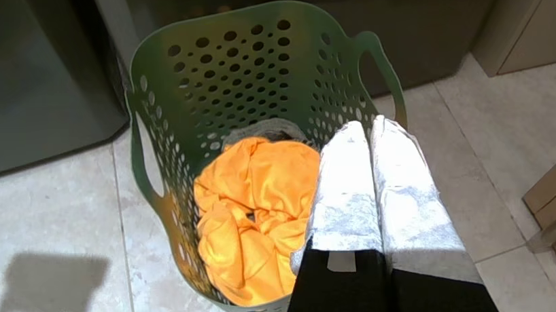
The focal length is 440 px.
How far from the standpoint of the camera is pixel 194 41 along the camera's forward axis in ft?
2.05

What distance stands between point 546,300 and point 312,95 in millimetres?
534

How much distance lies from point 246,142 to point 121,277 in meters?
0.29

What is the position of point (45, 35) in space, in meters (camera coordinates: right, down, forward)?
(-0.311, -0.164, 0.638)

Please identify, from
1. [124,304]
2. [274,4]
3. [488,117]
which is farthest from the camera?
[488,117]

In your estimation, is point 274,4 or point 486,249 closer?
point 274,4

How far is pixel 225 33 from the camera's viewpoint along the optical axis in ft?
2.07

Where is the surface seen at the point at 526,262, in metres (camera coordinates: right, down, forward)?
(0.442, 0.191, 0.735)

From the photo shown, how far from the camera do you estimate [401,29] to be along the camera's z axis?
0.76 metres

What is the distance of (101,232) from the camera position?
30.52 inches

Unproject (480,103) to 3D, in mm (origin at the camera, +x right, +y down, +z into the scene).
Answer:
(443, -115, 916)

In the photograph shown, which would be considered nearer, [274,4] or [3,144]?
[274,4]

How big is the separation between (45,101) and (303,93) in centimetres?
40.0

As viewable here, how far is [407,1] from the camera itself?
27.81 inches

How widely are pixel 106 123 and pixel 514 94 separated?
83.7cm

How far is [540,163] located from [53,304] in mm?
902

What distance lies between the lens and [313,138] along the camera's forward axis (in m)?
0.80

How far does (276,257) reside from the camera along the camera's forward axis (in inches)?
24.32

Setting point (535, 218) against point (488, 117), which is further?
point (488, 117)

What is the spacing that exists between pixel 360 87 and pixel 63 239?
54.5 centimetres

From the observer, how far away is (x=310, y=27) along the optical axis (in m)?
0.64

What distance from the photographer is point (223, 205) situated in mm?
609

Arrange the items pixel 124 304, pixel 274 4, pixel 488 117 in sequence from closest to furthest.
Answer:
pixel 274 4, pixel 124 304, pixel 488 117
